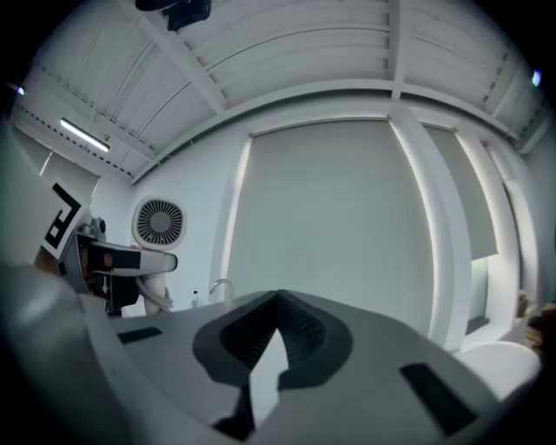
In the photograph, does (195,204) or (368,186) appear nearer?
(368,186)

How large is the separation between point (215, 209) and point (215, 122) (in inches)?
42.98

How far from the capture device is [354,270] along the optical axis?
0.697m

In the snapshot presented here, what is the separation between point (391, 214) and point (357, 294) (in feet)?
1.822

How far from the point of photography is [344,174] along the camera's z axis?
875 mm

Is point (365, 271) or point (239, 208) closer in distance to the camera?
point (365, 271)

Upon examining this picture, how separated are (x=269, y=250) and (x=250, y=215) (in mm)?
316

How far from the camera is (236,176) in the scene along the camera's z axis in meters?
1.110

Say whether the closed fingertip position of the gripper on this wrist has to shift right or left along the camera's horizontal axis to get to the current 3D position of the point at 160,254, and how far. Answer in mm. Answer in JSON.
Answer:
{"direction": "left", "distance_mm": 126}

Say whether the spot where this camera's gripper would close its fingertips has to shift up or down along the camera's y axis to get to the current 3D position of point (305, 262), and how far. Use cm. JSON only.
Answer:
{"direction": "down", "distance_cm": 19.7}

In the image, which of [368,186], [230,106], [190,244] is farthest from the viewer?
[230,106]

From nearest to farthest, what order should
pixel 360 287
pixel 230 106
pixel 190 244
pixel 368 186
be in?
pixel 360 287
pixel 368 186
pixel 190 244
pixel 230 106

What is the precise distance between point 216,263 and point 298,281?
588 millimetres

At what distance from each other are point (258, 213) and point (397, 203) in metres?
1.006

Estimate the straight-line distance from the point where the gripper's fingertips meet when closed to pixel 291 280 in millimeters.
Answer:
755

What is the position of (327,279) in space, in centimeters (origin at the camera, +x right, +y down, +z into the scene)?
(29.4, 34.0, 72.9)

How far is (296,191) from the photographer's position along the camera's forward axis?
0.947 meters

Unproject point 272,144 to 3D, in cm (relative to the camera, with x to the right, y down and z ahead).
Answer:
(-6.6, -76.4, 116.5)

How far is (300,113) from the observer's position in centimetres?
105.0

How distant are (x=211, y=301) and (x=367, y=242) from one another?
3.591 ft

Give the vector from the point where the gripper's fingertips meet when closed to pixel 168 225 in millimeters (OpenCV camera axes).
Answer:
(-121, -50, 20)

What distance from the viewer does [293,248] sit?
84.4cm

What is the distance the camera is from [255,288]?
2.760 feet

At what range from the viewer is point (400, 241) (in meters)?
0.648

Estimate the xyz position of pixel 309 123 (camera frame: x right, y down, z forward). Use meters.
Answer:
(0.305, -0.991, 1.108)

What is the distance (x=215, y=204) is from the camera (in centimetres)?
96.1
